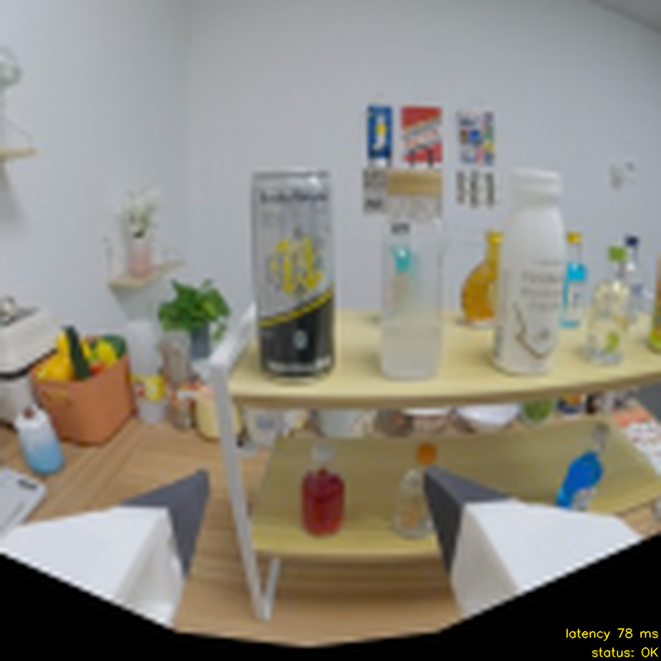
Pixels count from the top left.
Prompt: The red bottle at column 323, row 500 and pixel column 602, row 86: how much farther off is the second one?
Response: 52.5 inches.

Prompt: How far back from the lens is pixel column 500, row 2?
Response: 61.0 inches.

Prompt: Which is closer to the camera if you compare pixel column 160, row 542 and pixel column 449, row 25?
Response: Pixel column 160, row 542.

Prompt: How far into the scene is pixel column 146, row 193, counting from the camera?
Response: 51.1 inches.

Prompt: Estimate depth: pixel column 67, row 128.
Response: 37.0 inches.

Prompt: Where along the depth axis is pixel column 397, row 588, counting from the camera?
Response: 17.1 inches.

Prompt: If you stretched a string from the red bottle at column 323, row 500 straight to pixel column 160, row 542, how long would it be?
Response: 10.4 inches.

